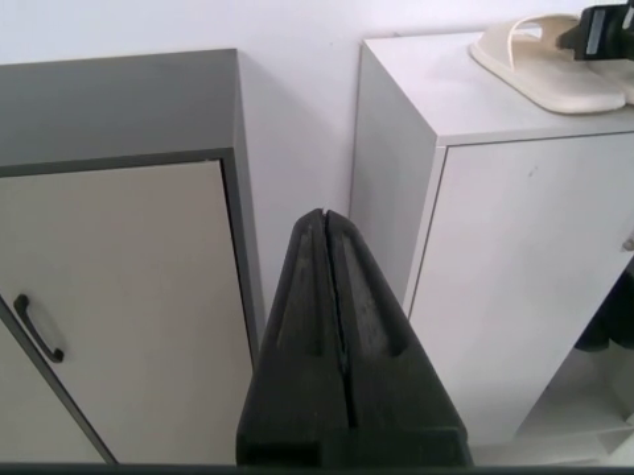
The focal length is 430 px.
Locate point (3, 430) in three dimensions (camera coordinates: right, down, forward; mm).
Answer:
(-375, 232, 483)

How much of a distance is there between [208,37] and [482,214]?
36.0cm

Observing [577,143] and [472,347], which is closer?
[577,143]

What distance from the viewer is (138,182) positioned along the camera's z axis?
0.314m

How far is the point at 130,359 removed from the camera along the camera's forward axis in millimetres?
434

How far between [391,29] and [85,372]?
0.520 meters

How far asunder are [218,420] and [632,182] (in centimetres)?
50.5

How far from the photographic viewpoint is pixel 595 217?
401 mm

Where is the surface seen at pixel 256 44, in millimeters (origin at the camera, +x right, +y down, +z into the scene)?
(-72, -228, 506)

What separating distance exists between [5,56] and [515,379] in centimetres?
73.8

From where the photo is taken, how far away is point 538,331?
50.8 centimetres

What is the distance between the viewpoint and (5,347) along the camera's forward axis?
394 mm

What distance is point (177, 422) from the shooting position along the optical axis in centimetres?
52.6

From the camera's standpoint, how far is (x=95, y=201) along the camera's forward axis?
0.317 metres

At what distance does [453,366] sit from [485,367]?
44 millimetres

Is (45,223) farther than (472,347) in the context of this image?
No

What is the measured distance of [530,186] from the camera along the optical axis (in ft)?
1.203

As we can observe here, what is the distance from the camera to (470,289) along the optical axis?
0.442 metres

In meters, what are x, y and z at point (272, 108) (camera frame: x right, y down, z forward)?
(-0.058, -0.166, 0.557)

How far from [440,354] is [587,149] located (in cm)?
26.7

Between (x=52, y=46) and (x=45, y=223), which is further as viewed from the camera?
(x=52, y=46)
